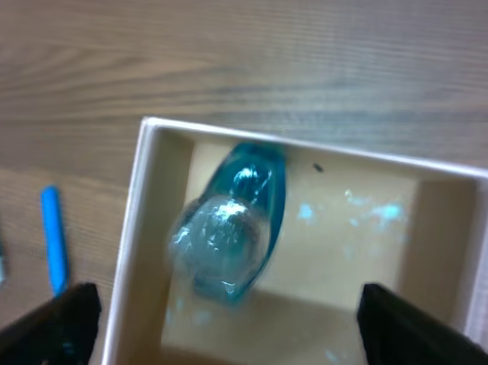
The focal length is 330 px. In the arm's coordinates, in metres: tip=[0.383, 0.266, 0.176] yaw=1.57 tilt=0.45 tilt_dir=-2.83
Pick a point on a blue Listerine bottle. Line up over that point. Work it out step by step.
Blue Listerine bottle: at (225, 229)
Where the gripper would land: (247, 245)
Error right in the image ≈ -0.012 m
Error up in the image ≈ 0.009 m
Image right, in the arm's axes = (cos(yaw), sin(yaw)) = (cos(1.57), sin(1.57)) = (0.001, 1.000)
Image up, in the arm's axes = (-sin(yaw), cos(yaw)) = (-1.000, 0.001)
Move = error right * image right + error up * image up = -0.012 * (0.001, 1.000) + 0.009 * (-1.000, 0.001) = (-0.009, -0.012) m
Target = tip + move = (0.383, 0.266) + (-0.009, -0.012) = (0.374, 0.254) m
Distance to move = sqrt((-0.009)^2 + (-0.012)^2) = 0.015 m
Lined up before moving (within 0.02 m)? 0.015 < 0.02, so yes
